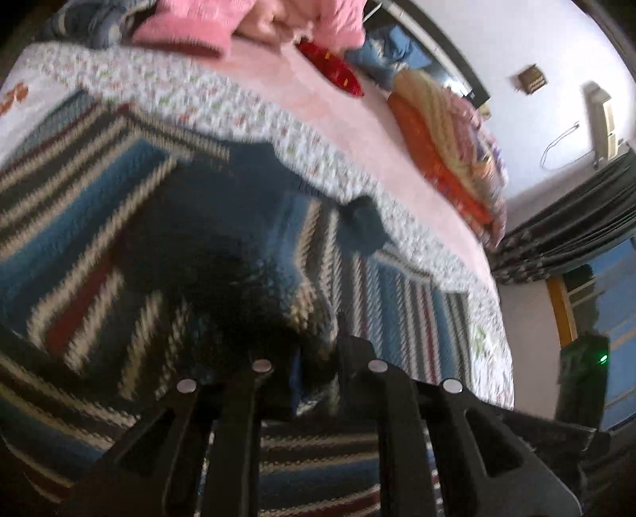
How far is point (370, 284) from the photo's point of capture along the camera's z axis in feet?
0.71

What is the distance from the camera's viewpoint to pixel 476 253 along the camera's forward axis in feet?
2.21

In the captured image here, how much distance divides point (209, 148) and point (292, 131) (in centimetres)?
14.0

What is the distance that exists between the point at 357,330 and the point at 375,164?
13.06 inches

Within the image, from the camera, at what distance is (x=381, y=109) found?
68.7cm

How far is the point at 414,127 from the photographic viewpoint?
639 mm

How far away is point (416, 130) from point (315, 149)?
1.719 feet

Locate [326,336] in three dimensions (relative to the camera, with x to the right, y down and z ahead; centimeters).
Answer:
(0.3, 3.0, 9.4)

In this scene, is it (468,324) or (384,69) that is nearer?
(468,324)

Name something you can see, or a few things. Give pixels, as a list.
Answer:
- sweater (80, 222)

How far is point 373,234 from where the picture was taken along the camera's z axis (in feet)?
0.85

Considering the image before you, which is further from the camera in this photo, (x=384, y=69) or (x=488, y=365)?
(x=384, y=69)

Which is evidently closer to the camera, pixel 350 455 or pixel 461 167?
pixel 350 455

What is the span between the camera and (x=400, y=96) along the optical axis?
76.2cm

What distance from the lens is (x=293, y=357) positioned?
78 millimetres

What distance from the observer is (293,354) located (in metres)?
0.08

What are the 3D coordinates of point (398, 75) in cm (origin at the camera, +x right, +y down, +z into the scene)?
(32.8, -77.3, 75.8)

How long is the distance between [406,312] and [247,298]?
0.623ft
